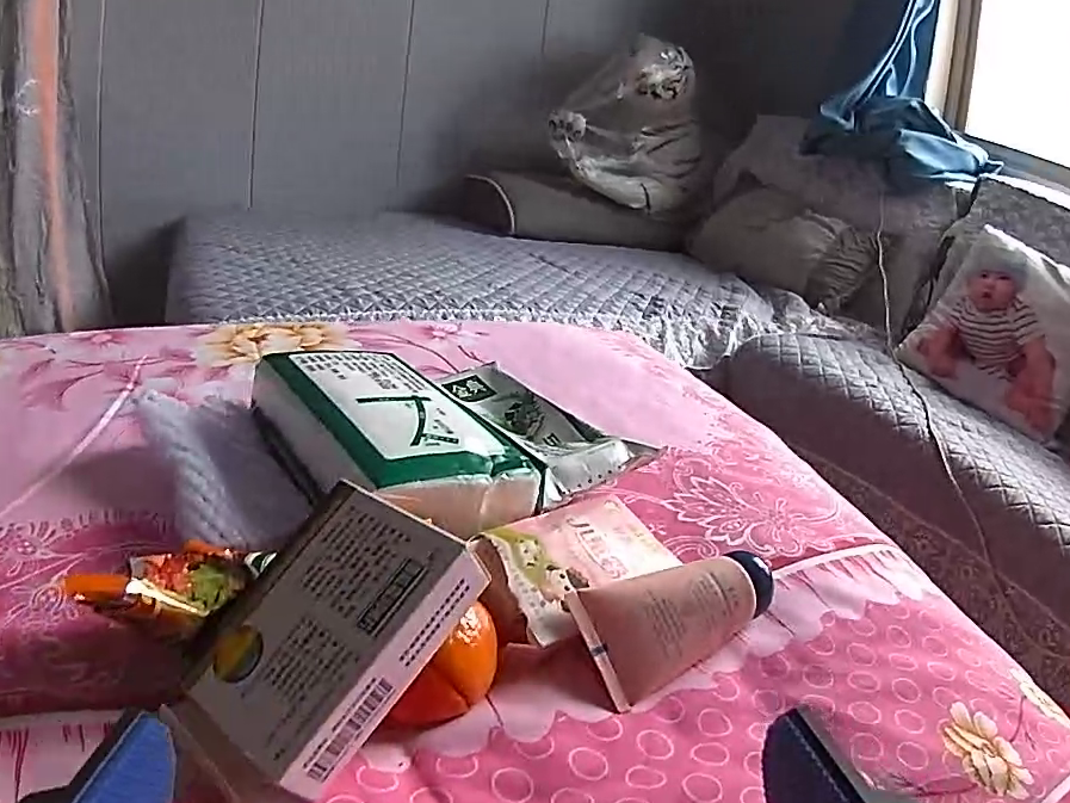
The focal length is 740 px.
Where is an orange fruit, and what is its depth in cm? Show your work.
Location: (462, 669)
Endpoints: (417, 727), (495, 629)
Span in the image = √((495 − 417)² + (727 − 629)²) = 125 px
Actual span ≈ 4.7 cm
Distance from the camera = focal length × actual span / span in the image = 740 × 4.7 / 125 = 27.8 cm
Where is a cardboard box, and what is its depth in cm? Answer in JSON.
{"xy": [316, 654], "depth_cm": 22.3}
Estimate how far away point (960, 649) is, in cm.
30.4
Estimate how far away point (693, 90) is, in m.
1.736
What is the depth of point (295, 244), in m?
1.408
